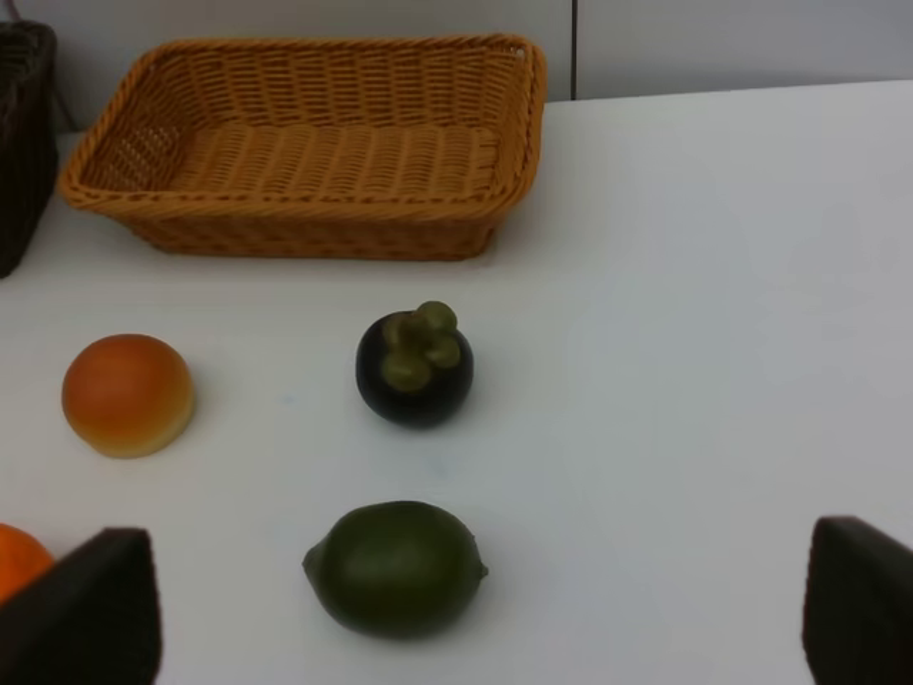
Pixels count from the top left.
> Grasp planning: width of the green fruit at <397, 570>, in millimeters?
64 millimeters
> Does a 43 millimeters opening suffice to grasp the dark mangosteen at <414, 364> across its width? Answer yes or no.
no
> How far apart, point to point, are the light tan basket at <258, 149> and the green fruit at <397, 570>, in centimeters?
40.7 centimeters
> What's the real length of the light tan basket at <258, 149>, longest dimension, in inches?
11.5 inches
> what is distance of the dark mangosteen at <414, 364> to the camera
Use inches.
17.1 inches
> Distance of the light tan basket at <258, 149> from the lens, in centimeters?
66.3 centimeters
